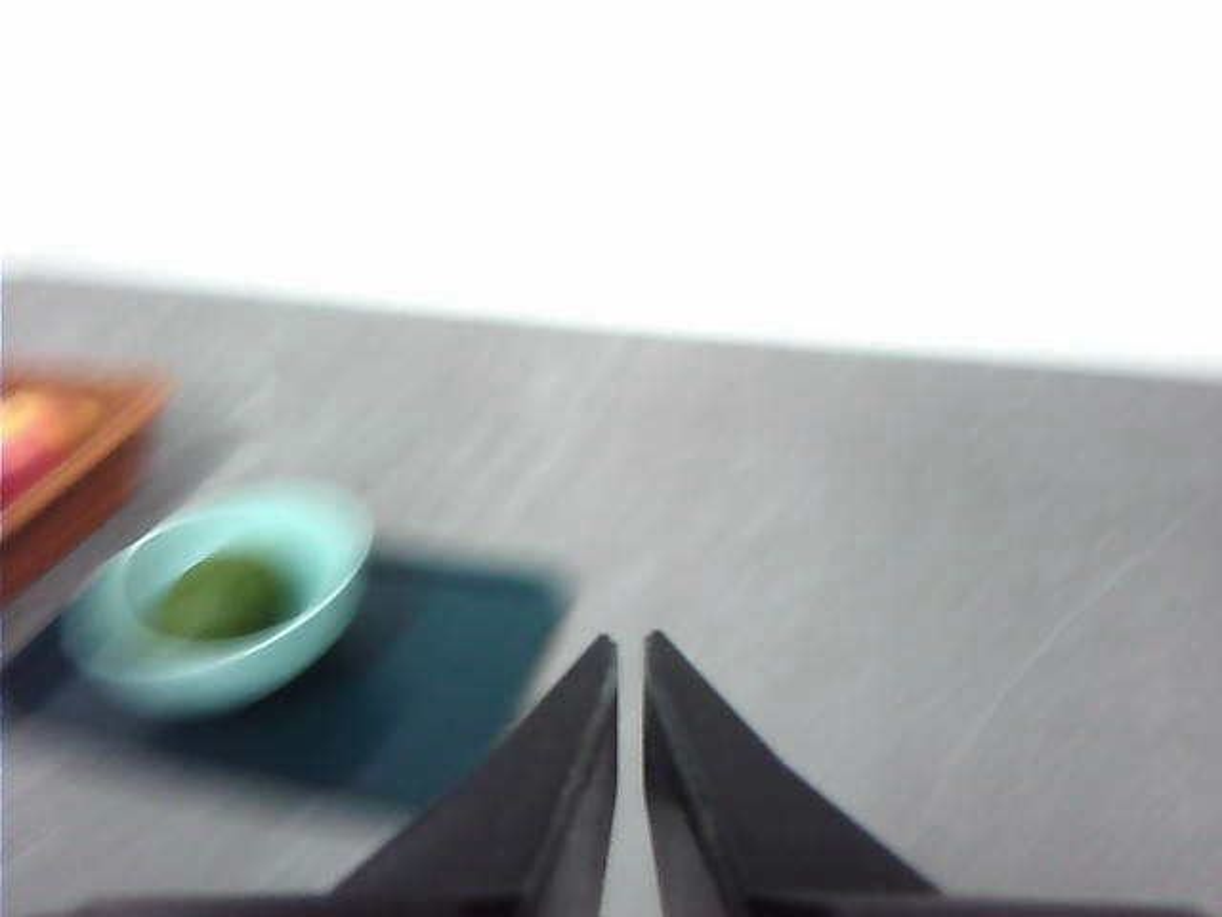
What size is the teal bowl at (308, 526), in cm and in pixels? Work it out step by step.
Real span: about 17.4 cm
Opposite edges: (98, 687), (363, 510)
Span in pixels = sqrt((363 - 98)^2 + (687 - 510)^2) = 319 px
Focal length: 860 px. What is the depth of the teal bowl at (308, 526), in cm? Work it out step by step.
Depth = focal length * real span / span in pixels = 860 * 17.4 / 319 = 46.9 cm
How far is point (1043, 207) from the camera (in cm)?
64.3
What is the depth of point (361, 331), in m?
0.772
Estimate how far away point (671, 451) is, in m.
0.616
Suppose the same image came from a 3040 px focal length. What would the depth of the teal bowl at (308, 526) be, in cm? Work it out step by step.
Depth = focal length * real span / span in pixels = 3040 * 17.4 / 319 = 165.8 cm
